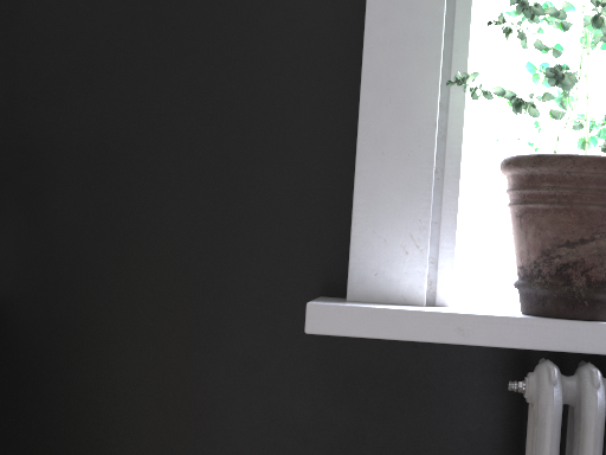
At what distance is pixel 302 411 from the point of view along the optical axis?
2.51 m

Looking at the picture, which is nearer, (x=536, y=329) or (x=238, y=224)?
(x=536, y=329)

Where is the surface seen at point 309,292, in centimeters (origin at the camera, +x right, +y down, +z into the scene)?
(2, 16, 252)

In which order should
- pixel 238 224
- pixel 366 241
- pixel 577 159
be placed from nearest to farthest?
1. pixel 577 159
2. pixel 366 241
3. pixel 238 224

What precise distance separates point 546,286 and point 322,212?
1.95 ft

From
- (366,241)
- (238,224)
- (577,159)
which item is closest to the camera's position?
(577,159)

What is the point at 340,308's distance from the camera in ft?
7.25

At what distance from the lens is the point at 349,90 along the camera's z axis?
252 centimetres

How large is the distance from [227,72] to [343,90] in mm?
282

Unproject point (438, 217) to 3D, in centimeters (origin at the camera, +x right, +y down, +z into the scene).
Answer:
(31, -2, 240)

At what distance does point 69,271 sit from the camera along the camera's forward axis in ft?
8.46

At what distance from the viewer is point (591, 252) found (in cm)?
215

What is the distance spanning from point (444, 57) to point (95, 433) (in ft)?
4.01

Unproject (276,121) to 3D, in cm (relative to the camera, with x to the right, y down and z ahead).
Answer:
(-6, -25, 254)

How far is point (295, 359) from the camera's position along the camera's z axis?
2.52m

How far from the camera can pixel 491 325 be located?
2.18 m

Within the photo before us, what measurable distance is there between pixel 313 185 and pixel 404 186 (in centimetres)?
26

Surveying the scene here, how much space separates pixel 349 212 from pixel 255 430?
1.87 ft

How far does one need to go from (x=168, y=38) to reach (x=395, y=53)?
1.87 ft

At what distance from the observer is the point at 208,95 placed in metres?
2.55

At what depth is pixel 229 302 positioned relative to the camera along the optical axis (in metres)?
2.54

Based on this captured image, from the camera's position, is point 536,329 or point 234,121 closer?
point 536,329

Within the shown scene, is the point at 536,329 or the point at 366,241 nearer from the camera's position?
the point at 536,329
